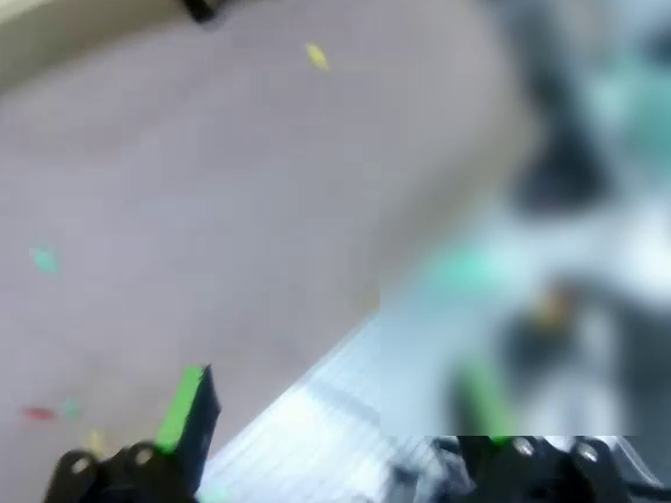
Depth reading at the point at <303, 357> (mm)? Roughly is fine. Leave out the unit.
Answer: 462
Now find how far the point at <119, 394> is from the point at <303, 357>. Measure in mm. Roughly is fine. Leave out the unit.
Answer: 204
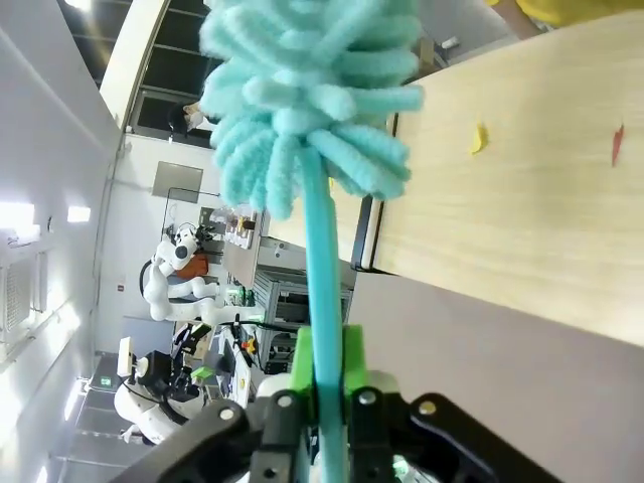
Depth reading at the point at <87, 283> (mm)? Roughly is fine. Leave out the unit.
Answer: 4254
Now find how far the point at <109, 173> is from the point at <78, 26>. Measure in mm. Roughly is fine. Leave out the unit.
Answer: 2196
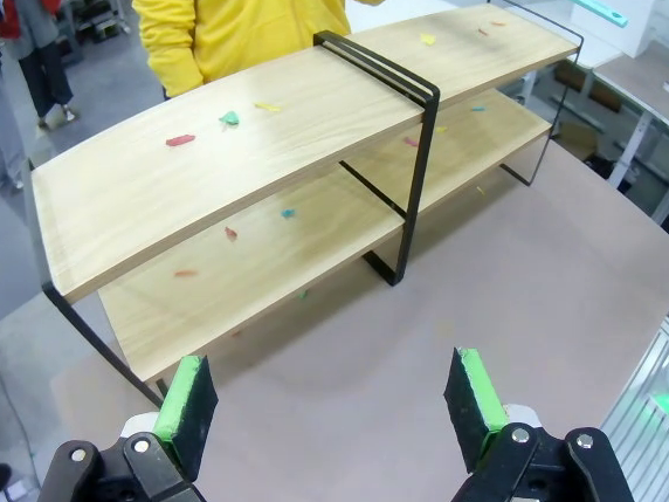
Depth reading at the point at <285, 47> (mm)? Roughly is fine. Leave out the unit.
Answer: 697
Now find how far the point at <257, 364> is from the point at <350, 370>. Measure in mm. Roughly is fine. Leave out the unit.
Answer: 139
